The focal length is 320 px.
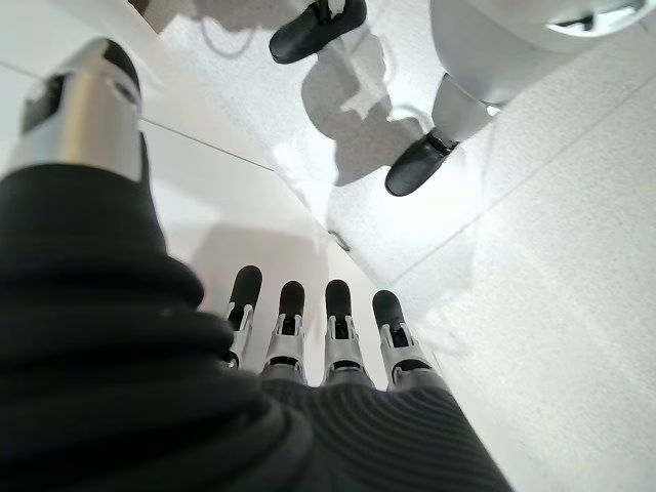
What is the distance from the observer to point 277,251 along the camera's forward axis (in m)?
0.259

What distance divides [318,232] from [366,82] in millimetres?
320

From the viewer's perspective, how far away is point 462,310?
0.578m

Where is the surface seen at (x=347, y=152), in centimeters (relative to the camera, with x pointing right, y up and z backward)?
(7.9, 14.4, -60.2)

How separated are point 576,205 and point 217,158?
1.957 feet

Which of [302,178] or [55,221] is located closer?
[55,221]

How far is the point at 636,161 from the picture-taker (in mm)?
545

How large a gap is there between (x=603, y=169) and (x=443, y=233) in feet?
0.894

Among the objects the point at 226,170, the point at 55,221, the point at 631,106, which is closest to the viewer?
the point at 55,221

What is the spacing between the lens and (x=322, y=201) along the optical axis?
0.609 meters

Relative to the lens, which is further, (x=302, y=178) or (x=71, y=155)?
(x=302, y=178)

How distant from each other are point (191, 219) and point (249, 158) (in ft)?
0.884

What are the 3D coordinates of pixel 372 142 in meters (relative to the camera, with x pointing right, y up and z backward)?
(0.124, 0.160, -0.597)

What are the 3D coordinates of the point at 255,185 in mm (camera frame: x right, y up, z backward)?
(-56, 49, -357)

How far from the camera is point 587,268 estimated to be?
21.91 inches

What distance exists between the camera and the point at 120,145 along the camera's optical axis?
0.235 ft

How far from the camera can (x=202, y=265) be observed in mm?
158

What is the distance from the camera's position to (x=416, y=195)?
590 millimetres

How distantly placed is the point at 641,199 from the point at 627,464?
1.425 feet

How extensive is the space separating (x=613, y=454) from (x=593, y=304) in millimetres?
243

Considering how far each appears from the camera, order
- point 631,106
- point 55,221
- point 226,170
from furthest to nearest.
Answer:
point 631,106 > point 226,170 > point 55,221

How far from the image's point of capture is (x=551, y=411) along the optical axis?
1.812 feet

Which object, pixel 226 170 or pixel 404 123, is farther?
pixel 404 123
